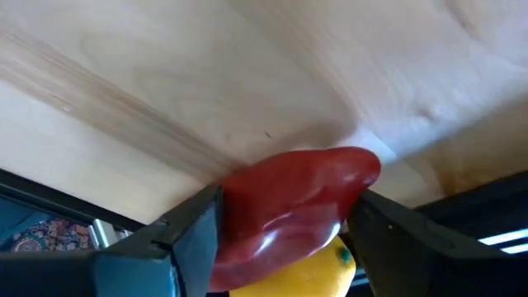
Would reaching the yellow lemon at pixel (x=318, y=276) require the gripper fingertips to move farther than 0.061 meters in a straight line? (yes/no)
no
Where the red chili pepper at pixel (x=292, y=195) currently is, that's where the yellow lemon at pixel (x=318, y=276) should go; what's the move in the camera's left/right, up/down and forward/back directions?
left 0.012 meters; up 0.037 meters; back 0.018 meters
